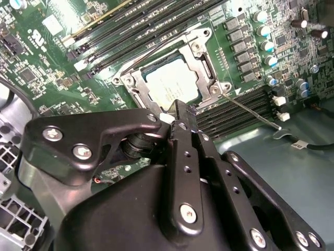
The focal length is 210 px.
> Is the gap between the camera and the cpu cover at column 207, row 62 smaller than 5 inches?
no
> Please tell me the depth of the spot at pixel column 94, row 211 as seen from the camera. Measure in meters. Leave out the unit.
0.057
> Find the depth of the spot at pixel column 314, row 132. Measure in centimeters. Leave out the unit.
19.5
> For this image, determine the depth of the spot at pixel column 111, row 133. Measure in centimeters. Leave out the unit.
8.9
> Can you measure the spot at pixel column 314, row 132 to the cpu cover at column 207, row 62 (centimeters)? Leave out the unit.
12.1
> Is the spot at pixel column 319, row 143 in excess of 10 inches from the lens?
no
